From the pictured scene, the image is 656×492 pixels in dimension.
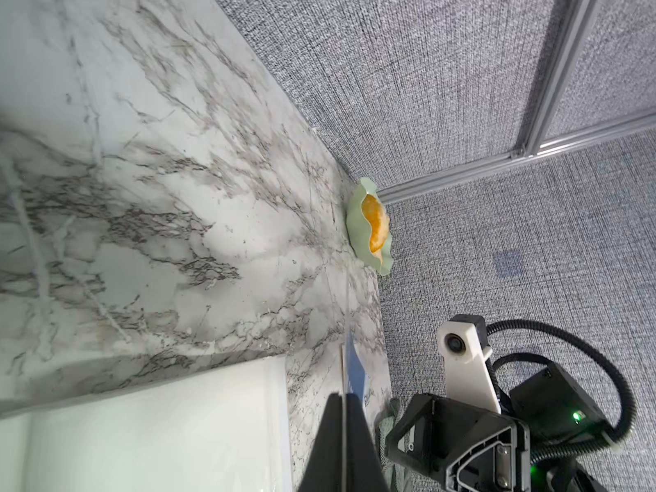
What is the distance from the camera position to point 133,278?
0.612 feet

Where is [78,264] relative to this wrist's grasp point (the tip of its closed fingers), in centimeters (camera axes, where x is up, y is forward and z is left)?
(4.2, 6.7, 14.6)

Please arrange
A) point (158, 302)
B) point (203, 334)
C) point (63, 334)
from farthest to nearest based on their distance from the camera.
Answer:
1. point (203, 334)
2. point (158, 302)
3. point (63, 334)

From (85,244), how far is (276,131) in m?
0.288

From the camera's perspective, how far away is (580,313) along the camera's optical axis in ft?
2.015

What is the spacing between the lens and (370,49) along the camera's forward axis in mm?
444

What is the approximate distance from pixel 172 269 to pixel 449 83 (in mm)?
551

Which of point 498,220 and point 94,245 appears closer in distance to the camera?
point 94,245

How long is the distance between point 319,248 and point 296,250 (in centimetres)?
7.5

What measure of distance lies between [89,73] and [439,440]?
0.378 m

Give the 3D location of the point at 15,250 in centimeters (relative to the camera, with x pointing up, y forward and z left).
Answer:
(-0.2, 14.0, 15.2)

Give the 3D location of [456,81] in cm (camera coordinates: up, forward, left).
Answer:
(28.8, 51.1, -24.0)

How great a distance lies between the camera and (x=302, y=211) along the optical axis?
0.431m

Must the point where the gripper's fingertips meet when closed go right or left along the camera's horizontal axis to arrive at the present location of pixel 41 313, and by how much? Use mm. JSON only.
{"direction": "left", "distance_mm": 148}

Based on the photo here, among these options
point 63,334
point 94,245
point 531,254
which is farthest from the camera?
point 531,254

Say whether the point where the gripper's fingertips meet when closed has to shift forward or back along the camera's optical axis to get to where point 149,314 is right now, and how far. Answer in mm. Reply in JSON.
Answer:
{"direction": "forward", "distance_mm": 96}

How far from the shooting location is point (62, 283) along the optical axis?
15.3cm

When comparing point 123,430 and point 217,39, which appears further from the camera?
point 217,39

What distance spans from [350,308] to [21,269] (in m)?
0.460

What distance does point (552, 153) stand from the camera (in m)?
0.701

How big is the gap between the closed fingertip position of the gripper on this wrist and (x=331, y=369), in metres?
0.350

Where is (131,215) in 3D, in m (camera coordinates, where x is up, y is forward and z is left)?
(0.019, 0.194, 0.135)

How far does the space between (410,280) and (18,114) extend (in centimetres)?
78.2

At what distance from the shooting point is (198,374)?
210mm

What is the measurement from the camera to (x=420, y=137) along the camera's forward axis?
0.644 meters

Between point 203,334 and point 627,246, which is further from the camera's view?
point 627,246

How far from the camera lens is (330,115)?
56.0 cm
